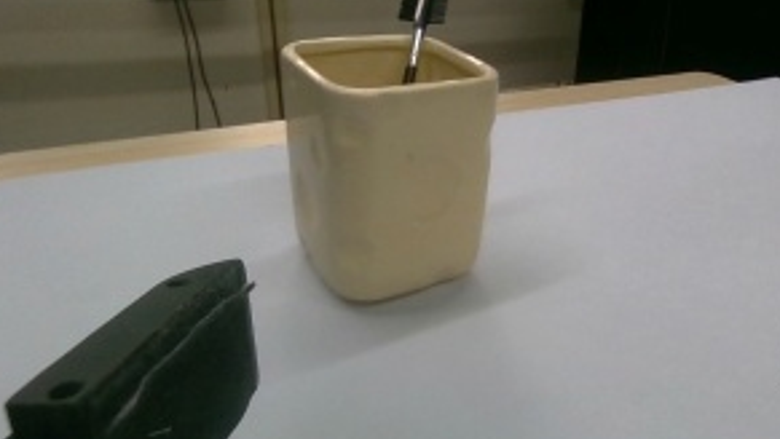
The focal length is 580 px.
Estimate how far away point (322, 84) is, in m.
0.228
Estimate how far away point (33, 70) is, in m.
1.200
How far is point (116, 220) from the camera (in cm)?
33.5
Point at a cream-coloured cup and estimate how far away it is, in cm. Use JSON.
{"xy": [390, 140], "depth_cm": 23.6}
